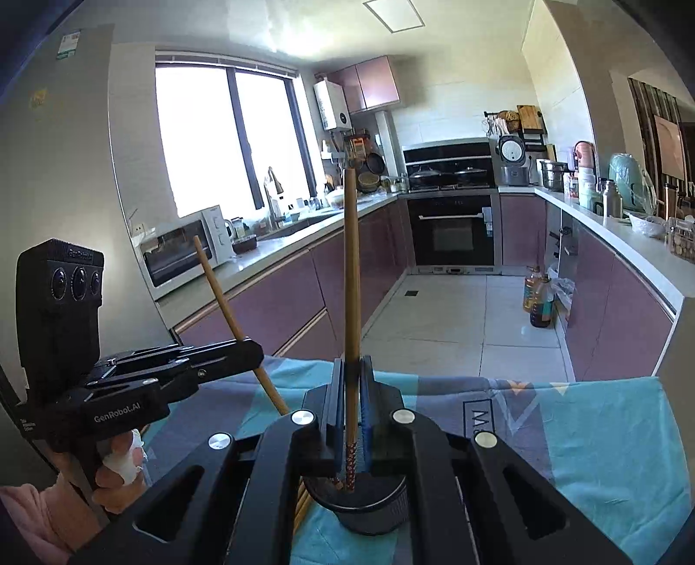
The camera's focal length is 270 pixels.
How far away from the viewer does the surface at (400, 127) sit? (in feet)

From the lens, the surface at (400, 127) is about 7.7 feet away.

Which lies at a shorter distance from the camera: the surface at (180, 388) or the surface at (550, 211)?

Checking the surface at (180, 388) against the surface at (550, 211), the one with less depth is the surface at (180, 388).

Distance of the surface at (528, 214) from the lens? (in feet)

Along the camera's viewing axis, the surface at (528, 214) is 5.7 feet out.

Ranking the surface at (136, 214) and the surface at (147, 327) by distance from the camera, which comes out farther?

Depth comparison of the surface at (136, 214) and the surface at (147, 327): the farther is the surface at (136, 214).

